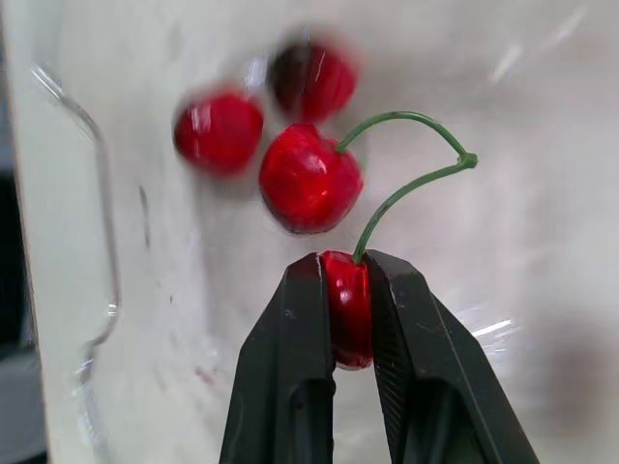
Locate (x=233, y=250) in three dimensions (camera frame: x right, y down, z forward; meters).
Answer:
(-0.032, 0.007, 0.154)

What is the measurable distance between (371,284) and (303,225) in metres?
0.037

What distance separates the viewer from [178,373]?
160 mm

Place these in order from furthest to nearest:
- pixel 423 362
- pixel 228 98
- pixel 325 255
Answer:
pixel 228 98 → pixel 325 255 → pixel 423 362

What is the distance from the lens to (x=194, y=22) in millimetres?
147

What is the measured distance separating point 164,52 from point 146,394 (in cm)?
14.1

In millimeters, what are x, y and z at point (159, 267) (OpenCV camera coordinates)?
(-63, 14, 156)

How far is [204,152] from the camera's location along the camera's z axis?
0.134 metres

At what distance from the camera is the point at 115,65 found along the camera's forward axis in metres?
0.149

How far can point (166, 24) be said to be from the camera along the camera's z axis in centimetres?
14.7

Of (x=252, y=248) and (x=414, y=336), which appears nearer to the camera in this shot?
(x=414, y=336)

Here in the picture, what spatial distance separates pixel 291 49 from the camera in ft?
0.426

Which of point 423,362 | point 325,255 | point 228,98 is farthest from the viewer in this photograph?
point 228,98

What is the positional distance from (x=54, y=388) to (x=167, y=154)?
112 mm

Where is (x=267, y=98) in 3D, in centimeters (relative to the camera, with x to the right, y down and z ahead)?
(-1.7, -5.1, 14.5)

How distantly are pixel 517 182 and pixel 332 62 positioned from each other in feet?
0.264

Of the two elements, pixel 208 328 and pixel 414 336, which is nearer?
pixel 414 336

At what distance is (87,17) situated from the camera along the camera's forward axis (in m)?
0.148

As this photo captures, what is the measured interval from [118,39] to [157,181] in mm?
57

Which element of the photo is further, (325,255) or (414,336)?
(325,255)

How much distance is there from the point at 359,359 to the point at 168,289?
100 millimetres

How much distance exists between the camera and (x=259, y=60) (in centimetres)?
14.4

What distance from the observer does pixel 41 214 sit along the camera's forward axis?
0.509 ft
